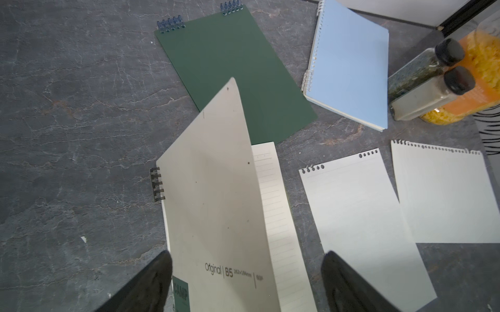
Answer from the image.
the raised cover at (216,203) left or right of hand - left
